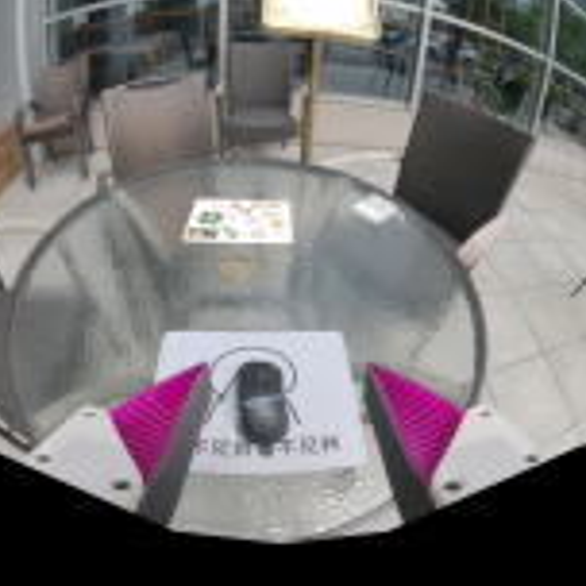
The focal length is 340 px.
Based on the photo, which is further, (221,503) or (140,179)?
(140,179)

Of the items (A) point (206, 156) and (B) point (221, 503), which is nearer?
(B) point (221, 503)

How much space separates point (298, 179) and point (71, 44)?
10.833 ft

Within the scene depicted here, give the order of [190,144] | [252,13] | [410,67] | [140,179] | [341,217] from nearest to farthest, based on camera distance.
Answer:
[341,217], [140,179], [190,144], [252,13], [410,67]

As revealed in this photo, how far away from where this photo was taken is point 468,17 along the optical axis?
2.33 metres

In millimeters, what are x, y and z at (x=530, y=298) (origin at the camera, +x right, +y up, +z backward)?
(1443, -101, -1683)

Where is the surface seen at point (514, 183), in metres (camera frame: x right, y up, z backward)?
(0.833, 0.369, -1.006)

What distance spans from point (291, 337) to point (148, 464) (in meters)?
0.42

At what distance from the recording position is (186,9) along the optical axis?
6.615ft

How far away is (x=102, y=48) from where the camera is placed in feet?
7.25

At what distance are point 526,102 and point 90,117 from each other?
4805 millimetres

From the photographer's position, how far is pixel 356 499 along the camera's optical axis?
1.114ft

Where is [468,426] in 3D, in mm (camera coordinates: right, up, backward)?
(59, -48, -97)

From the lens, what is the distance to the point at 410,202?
1.35m

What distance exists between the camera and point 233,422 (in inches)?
15.78

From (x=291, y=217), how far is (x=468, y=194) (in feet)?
2.77

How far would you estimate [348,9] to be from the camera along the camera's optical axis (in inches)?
34.37

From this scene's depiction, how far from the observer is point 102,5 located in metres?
1.68

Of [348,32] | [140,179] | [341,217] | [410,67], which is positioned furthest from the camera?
[410,67]

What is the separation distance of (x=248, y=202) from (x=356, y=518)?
2.163ft

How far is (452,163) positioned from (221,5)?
2.23m

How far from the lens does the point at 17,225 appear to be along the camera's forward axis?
30.23 inches

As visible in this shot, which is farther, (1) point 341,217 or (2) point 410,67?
(2) point 410,67
